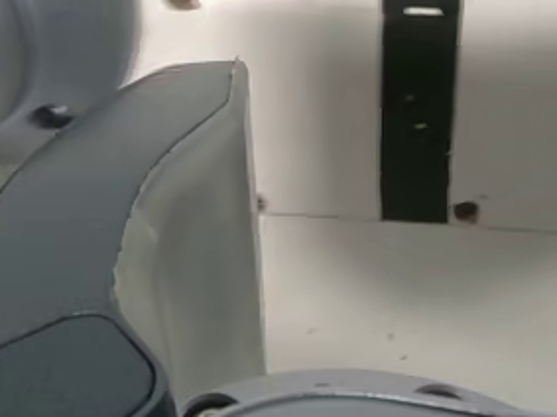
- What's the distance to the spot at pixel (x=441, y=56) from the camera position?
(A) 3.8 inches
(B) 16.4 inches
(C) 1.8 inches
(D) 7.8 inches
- (D)
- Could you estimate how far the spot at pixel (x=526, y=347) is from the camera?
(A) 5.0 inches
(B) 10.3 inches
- (B)
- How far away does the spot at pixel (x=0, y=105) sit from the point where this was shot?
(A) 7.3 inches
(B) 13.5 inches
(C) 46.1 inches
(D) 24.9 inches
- (A)
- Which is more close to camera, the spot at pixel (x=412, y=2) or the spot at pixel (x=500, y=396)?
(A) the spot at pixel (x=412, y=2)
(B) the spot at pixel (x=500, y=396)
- (A)
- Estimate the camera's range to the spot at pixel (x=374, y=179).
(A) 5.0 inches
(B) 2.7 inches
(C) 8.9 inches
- (C)
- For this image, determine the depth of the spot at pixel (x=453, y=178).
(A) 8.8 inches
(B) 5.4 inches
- (A)
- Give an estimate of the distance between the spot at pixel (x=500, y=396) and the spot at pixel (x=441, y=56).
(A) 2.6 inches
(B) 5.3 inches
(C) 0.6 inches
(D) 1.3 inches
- (B)
